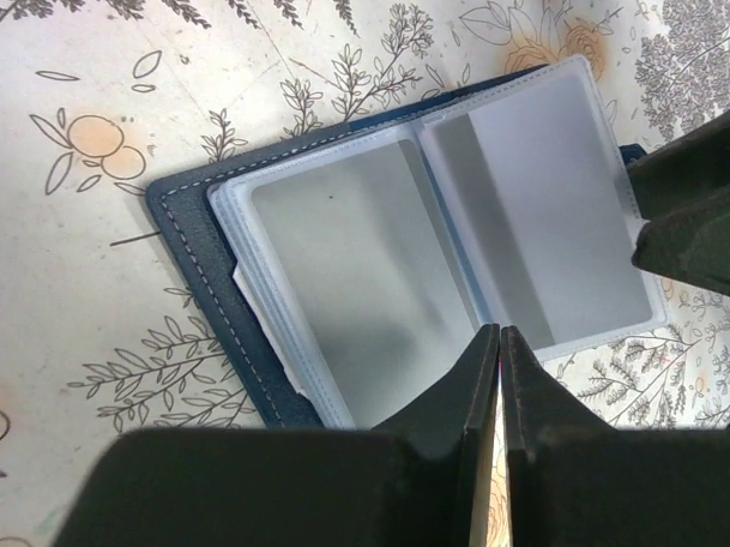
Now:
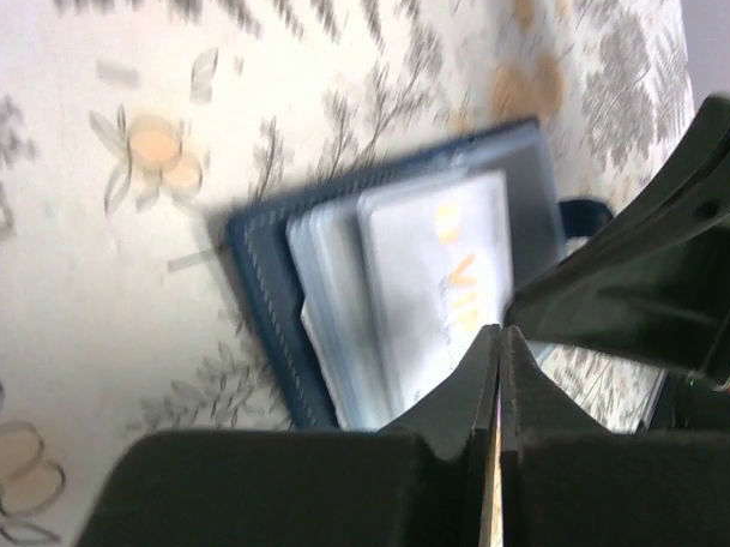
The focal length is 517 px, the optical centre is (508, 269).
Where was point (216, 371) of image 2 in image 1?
[162, 341]
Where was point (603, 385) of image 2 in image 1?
[669, 382]
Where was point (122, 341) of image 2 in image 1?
[66, 310]
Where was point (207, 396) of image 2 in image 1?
[153, 363]
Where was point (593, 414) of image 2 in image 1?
[650, 413]
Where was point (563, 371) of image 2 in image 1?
[607, 364]
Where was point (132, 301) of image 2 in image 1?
[74, 276]
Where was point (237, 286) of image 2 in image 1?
[184, 264]
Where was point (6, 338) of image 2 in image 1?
out of view
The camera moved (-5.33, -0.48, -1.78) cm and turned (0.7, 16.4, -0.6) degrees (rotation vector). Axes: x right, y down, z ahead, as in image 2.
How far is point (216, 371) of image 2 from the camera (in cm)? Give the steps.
In image 1: (162, 341)
Lens distortion: small
Corrected for the turn = (162, 341) rotated by (-0.7, -16.4, 0.6) degrees = (-115, 364)
Disparity in x = -115 - 216 = -331 px
Pixels from centre = -115 - 508 = -623 px
Depth = (focal length * move right - pixels from centre * move ahead) / disparity = (517 * (-5.33) - (-623) * (-1.78)) / (-331) = (-2755.61 - 1108.94) / (-331) = -3864.55 / (-331) = 11.7 cm
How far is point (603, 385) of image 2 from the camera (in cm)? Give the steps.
In image 1: (669, 382)
Lens distortion: small
Corrected for the turn = (669, 382) rotated by (-0.7, -16.4, 0.6) degrees = (515, 384)
Disparity in x = 515 - 603 = -88 px
Pixels from centre = 515 - 508 = 7 px
Depth = (focal length * move right - pixels from centre * move ahead) / disparity = (517 * (-5.33) - 7 * (-1.78)) / (-88) = (-2755.61 - (-12.46)) / (-88) = -2743.15 / (-88) = 31.2 cm
